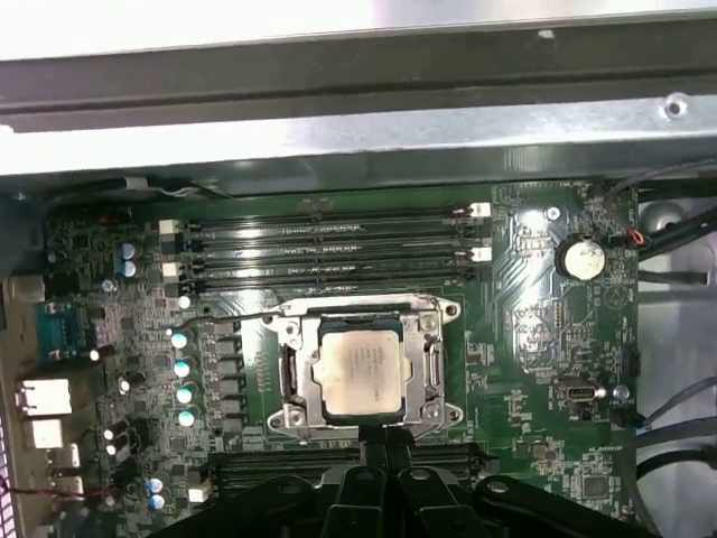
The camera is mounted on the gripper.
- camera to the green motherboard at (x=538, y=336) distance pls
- It's about 231 millimetres away.
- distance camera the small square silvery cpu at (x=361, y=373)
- The depth is 226 millimetres.
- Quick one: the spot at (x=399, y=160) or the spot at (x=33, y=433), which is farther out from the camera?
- The spot at (x=33, y=433) is further.
